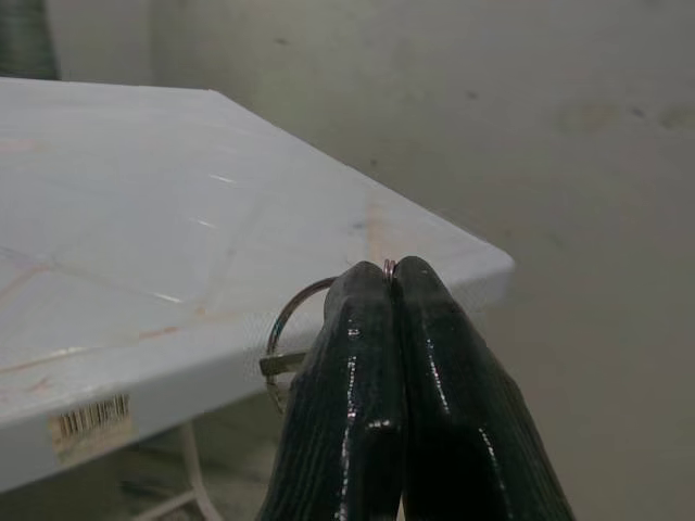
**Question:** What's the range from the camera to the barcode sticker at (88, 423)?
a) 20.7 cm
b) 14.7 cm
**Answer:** a)

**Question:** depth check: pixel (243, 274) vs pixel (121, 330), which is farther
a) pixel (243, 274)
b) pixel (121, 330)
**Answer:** a)

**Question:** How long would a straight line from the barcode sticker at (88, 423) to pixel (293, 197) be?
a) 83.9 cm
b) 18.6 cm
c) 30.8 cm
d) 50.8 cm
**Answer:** c)

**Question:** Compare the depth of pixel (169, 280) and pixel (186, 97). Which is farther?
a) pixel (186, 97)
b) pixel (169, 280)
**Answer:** a)

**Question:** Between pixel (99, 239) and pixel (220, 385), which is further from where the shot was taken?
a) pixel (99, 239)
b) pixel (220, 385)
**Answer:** a)

